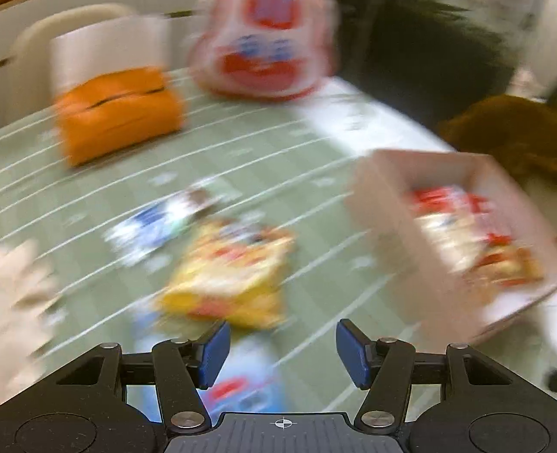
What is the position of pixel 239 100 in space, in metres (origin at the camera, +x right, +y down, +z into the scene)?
(-0.059, -0.189, 0.459)

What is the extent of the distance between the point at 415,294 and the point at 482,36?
199.3cm

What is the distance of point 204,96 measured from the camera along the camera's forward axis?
45.9 centimetres

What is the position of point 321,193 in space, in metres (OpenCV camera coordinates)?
(0.046, -0.036, 0.345)

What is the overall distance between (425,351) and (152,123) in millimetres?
373

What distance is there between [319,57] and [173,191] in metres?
0.30

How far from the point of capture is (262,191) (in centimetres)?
33.2

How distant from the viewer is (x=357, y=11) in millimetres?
1844

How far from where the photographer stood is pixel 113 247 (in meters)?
0.26

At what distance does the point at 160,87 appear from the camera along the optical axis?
35.1cm

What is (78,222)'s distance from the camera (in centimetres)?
26.9

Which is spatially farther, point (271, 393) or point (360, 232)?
point (360, 232)

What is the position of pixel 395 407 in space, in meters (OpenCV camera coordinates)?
(0.027, 0.041, 0.062)

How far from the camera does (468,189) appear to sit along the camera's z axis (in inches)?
15.05

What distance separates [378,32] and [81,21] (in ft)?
6.38

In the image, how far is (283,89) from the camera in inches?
17.91

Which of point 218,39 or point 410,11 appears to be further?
point 410,11

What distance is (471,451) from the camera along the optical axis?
0.04 m

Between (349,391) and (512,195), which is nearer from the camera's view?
(349,391)

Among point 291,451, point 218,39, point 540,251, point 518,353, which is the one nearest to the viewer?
point 291,451

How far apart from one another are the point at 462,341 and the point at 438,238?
0.11 metres

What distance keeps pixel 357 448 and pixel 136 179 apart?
327 mm

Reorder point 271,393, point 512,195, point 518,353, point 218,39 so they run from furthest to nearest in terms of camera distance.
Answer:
point 218,39 → point 512,195 → point 518,353 → point 271,393
